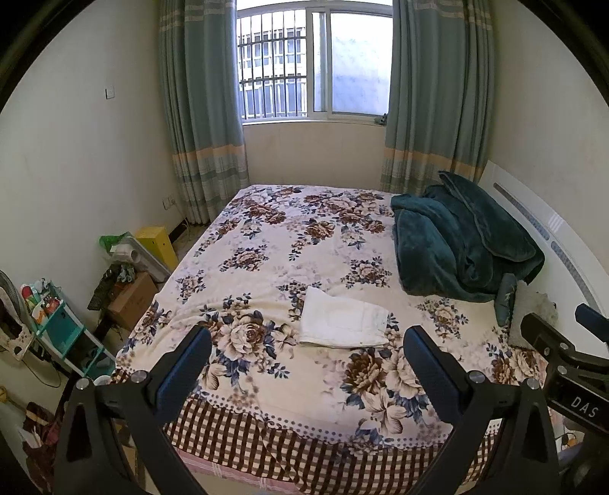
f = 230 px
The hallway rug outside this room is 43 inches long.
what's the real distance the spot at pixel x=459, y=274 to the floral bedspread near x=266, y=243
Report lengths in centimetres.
92.4 centimetres.
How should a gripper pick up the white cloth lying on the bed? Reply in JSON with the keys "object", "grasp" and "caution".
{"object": "white cloth", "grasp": "pinch the cloth by an edge or corner and lift slowly", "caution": "avoid catching the bed cover underneath"}
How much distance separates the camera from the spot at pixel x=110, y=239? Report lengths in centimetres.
119.8 centimetres.
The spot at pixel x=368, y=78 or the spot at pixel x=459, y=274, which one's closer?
The spot at pixel x=459, y=274.
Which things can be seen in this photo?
A bed, a floral cover, a white cloth, a dark teal blanket, curtains, a window, a small teal shelf, boxes and black grippers.
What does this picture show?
It shows a bedroom seen from above the foot of a bed, with a folded white cloth and a bunched-up dark teal blanket on the bed, a curtained window behind it, and black gripper parts in the foreground.
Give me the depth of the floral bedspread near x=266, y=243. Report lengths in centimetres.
116.6 centimetres.
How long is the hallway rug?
43 inches
